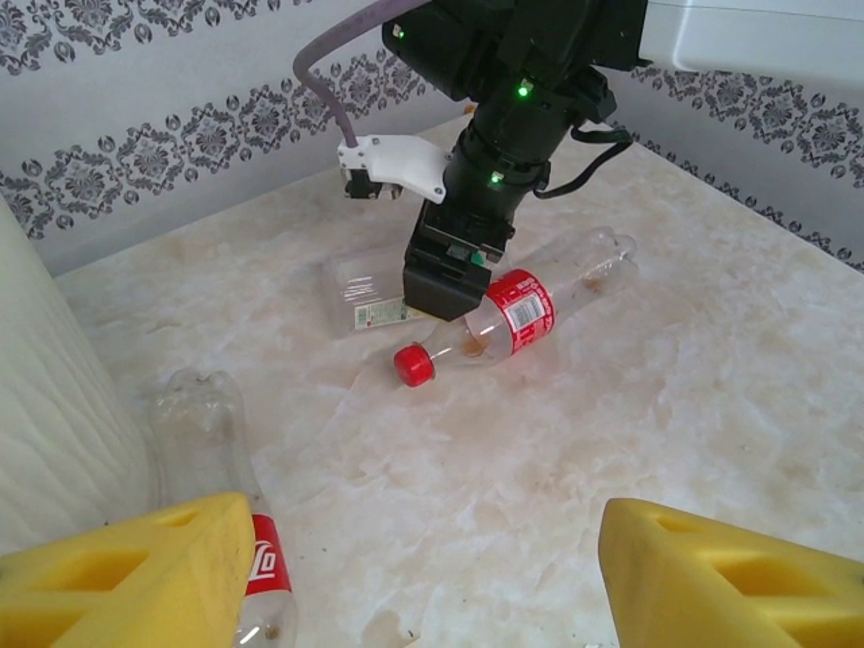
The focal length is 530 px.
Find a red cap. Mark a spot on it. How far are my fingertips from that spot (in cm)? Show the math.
Where the fingertips would meet: pixel (427, 522), depth ≈ 9.4 cm
Red cap: pixel (412, 363), depth ≈ 39.9 cm
Forward = object depth − fingertip depth = 39.9 − 9.4 = 30.5 cm
Right of the fingertips ≈ -0.9 cm
Down from the fingertips ≈ -0.8 cm
Straight-line distance = √(forward² + right² + down²) = √(30.5² + (-0.9)² + (-0.8)²) = 30.5 cm
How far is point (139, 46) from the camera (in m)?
0.427
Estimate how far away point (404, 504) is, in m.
0.371
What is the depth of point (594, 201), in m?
0.597
